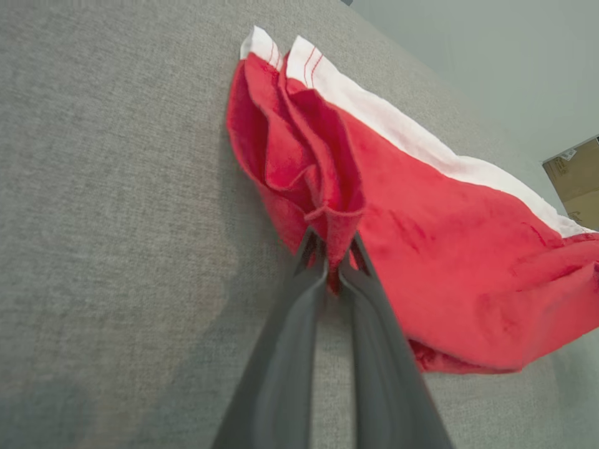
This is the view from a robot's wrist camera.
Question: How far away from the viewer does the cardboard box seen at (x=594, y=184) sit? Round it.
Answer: Approximately 87 centimetres.

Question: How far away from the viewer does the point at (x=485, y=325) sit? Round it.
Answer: Approximately 17 centimetres.

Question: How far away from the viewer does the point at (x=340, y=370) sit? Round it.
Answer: Approximately 13 centimetres.

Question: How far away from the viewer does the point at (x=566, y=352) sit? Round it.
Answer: Approximately 26 centimetres.

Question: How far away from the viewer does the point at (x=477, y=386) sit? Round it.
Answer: Approximately 17 centimetres.

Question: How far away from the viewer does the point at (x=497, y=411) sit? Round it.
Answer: Approximately 18 centimetres.

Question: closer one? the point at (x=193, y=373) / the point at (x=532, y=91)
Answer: The point at (x=193, y=373).

